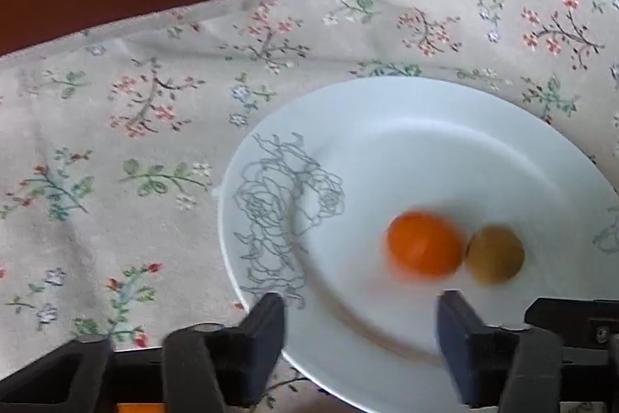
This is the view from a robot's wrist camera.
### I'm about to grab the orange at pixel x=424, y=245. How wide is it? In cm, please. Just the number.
3.3

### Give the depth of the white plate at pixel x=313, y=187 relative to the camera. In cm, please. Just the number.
25.2

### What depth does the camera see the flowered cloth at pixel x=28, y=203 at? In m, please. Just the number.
0.217

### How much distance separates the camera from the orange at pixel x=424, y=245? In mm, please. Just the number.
219

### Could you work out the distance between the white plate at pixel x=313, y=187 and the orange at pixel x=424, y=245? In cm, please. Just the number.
6.4

